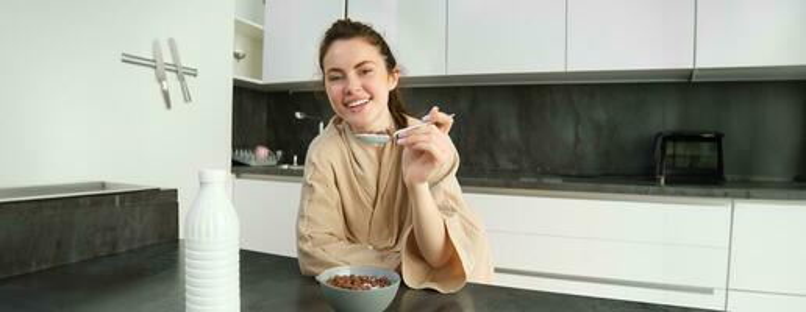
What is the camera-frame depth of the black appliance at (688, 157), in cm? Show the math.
Edges: (653, 157), (723, 157)
Actual size across the line of sight ≈ 29.9 cm
Size in the image = 723 − 653 = 70 px
Focal length ≈ 470 px
Depth = focal length × actual size ÷ size in the image = 470 × 29.9 ÷ 70 = 200.8 cm
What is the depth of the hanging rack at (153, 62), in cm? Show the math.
Edges: (121, 57), (198, 73)
Actual size across the line of sight ≈ 30.3 cm
Size in the image = √((198 − 121)² + (73 − 57)²) = 79 px
Depth = focal length × actual size ÷ size in the image = 470 × 30.3 ÷ 79 = 180.3 cm
